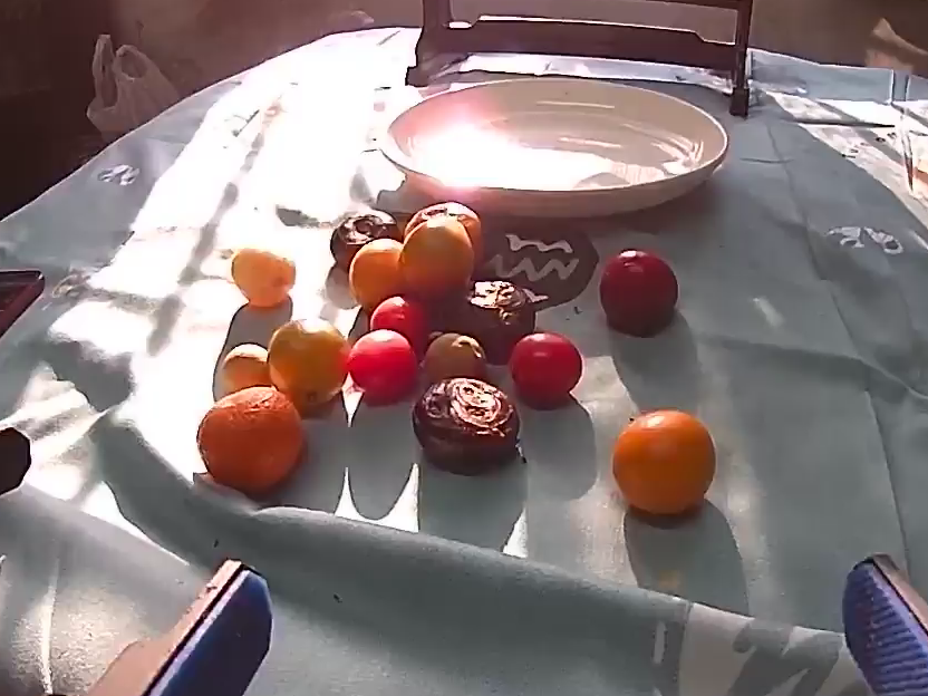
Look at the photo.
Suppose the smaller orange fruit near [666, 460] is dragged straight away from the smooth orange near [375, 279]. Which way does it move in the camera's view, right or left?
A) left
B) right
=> B) right
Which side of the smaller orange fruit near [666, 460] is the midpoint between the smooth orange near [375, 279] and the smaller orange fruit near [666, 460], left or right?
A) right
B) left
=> B) left
